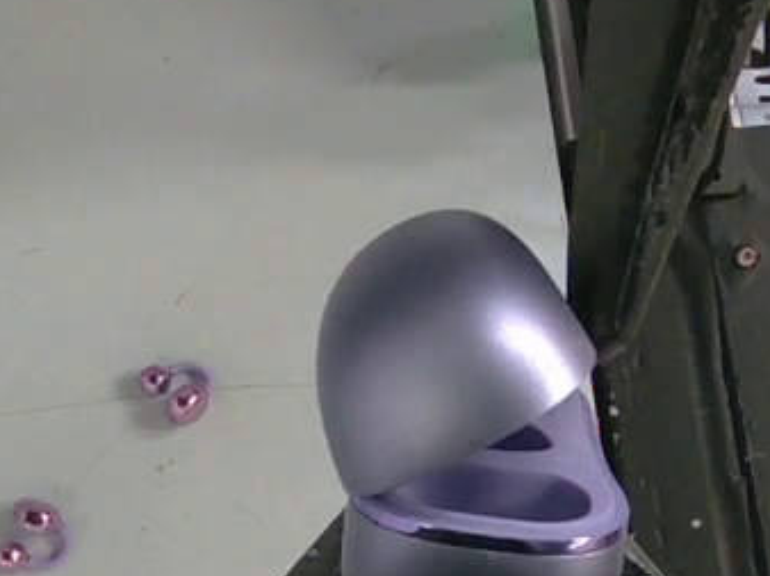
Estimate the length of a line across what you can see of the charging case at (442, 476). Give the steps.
Physical size ≈ 2.4 cm
Edges: (346, 487), (604, 460)
Apparent size = sqrt((604 - 346)^2 + (487 - 460)^2) = 259 px
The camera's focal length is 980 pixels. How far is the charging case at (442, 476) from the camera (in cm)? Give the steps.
Depth = focal length * physical size / apparent size = 980 * 2.4 / 259 = 9.1 cm
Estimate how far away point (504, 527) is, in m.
0.085
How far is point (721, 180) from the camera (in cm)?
46.6
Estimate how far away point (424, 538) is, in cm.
8.5
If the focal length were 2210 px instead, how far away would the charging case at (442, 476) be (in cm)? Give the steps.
Depth = focal length * physical size / apparent size = 2210 * 2.4 / 259 = 20.5 cm
